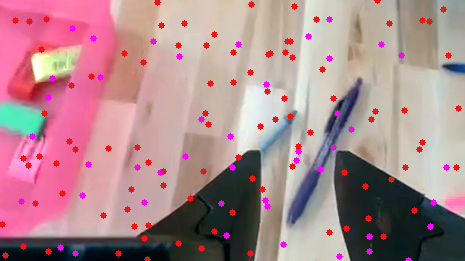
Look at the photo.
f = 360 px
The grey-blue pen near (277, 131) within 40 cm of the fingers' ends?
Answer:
Yes
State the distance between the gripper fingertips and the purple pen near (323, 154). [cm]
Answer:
Around 19.6 cm
